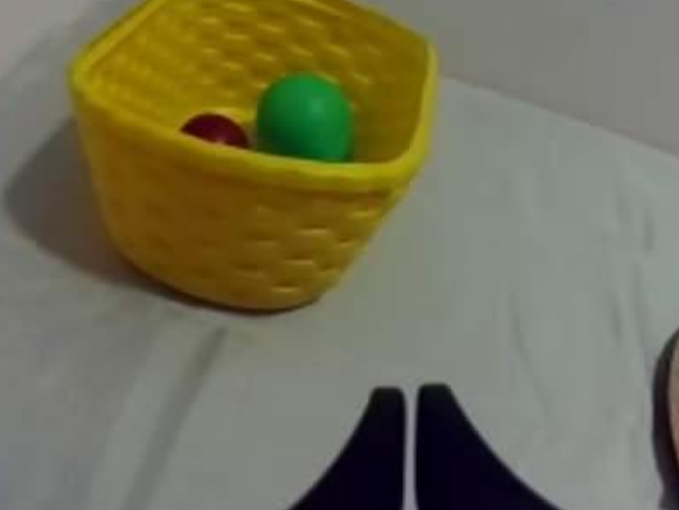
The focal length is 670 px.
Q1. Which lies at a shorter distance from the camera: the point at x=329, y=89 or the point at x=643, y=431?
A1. the point at x=643, y=431

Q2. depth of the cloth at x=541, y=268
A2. 441 mm

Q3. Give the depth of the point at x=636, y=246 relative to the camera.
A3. 487 mm

